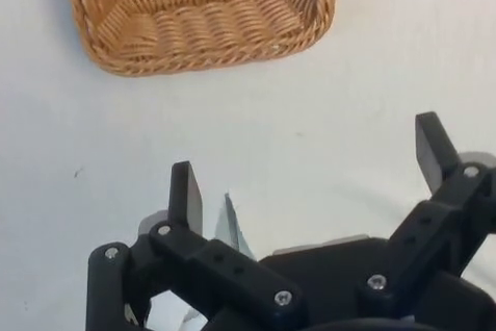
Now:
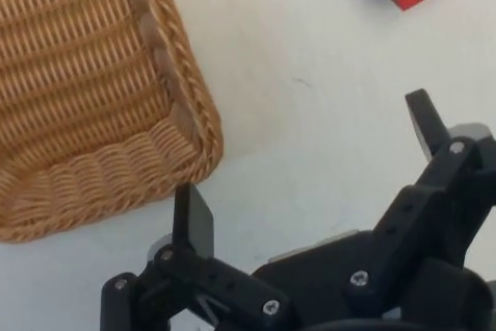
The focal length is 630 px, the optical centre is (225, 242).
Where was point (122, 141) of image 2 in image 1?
[227, 1]
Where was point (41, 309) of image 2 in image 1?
[95, 148]
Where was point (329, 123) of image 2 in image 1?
[397, 24]
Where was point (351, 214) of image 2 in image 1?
[387, 111]
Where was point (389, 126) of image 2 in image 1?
[443, 38]
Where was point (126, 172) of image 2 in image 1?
[232, 30]
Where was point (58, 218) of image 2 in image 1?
[168, 60]
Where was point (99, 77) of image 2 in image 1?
out of view
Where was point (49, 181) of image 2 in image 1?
[155, 25]
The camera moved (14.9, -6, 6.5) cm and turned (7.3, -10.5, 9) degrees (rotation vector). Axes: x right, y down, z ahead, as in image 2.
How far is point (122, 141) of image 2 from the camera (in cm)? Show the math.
Same point in image 1: (227, 1)
Lens distortion: small
Corrected for the turn = (227, 1) rotated by (-7.3, 10.5, -9) degrees = (310, 80)
Parallax in x = 310 - 122 = 188 px
Pixels from centre = 310 - 225 = 85 px
Depth = (focal length · move right - pixels from centre · move ahead) / parallax = (630 · 14.9 - 85 · 6.5) / 188 = (9387 - 552.5) / 188 = 8834.5 / 188 = 47.0 cm
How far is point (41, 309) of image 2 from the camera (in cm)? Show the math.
Same point in image 1: (95, 148)
Lens distortion: small
Corrected for the turn = (95, 148) rotated by (-7.3, 10.5, -9) degrees = (206, 242)
Parallax in x = 206 - 41 = 165 px
Pixels from centre = 206 - 225 = -19 px
Depth = (focal length · move right - pixels from centre · move ahead) / parallax = (630 · 14.9 - (-19) · 6.5) / 165 = (9387 - (-123.5)) / 165 = 9510.5 / 165 = 57.6 cm
